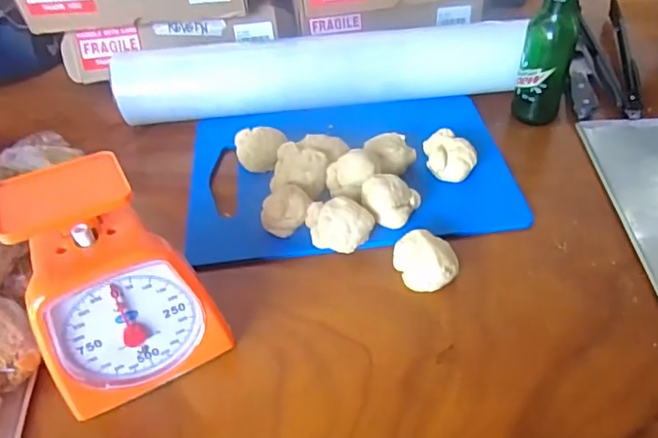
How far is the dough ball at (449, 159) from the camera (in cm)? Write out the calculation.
Edges: (431, 134), (468, 177)
Actual size ≈ 5.9 cm
Apparent size = √((468 - 431)² + (177 - 134)²) = 57 px
Focal length ≈ 530 px
Depth = focal length · actual size / apparent size = 530 · 5.9 / 57 = 54.9 cm
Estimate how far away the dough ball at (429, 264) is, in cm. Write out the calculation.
Edges: (392, 262), (459, 262)
Actual size ≈ 5.9 cm
Apparent size = 459 - 392 = 67 px
Depth = focal length · actual size / apparent size = 530 · 5.9 / 67 = 46.7 cm
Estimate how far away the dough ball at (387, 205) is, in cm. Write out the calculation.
Edges: (364, 181), (408, 220)
Actual size ≈ 5.6 cm
Apparent size = √((408 - 364)² + (220 - 181)²) = 59 px
Depth = focal length · actual size / apparent size = 530 · 5.6 / 59 = 50.3 cm
